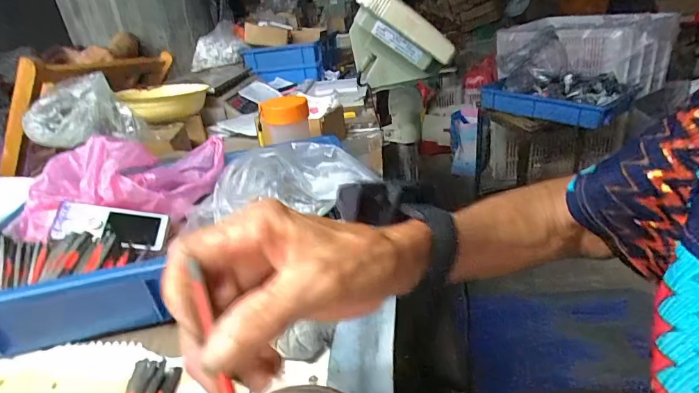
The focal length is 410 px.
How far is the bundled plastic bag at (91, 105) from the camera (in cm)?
71.1
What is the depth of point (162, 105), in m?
0.870
